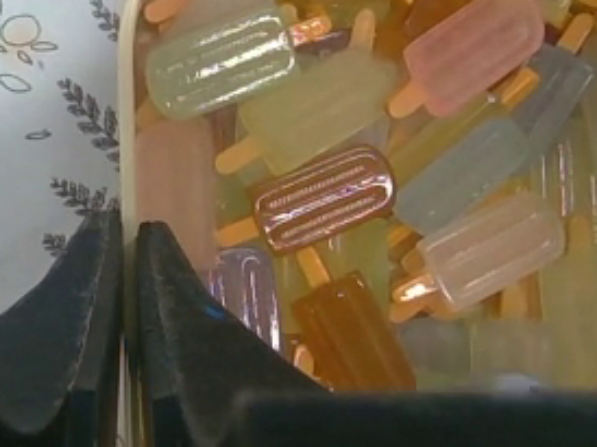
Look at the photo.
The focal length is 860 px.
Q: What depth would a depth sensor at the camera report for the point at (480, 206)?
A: 17.4 cm or so.
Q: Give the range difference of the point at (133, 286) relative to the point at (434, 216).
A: Something like -3.7 cm.
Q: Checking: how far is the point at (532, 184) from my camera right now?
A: 17.7 cm or so.
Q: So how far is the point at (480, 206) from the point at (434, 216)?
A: I'd say 1.0 cm.
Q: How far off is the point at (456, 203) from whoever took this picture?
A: About 17.1 cm from the camera.
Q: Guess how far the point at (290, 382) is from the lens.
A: About 8.5 cm.
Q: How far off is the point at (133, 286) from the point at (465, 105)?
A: It comes to 7.4 cm.
